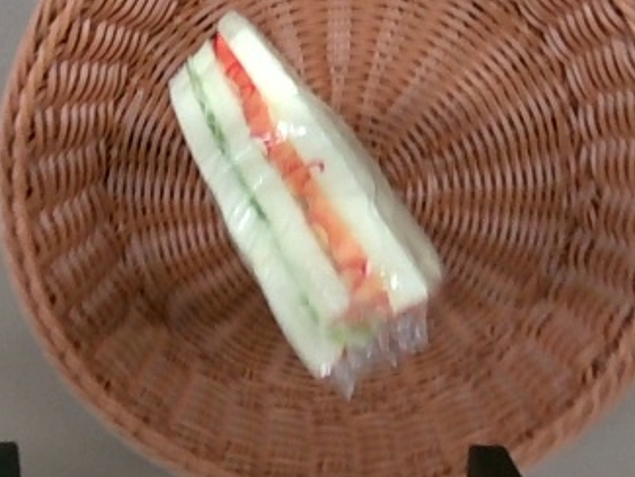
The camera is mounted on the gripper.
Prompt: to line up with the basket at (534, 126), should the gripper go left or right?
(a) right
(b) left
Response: a

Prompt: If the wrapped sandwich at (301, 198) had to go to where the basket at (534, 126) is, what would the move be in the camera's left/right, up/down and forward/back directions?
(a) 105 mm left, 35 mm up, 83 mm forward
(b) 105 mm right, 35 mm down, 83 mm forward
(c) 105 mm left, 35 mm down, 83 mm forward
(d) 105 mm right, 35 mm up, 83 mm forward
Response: d

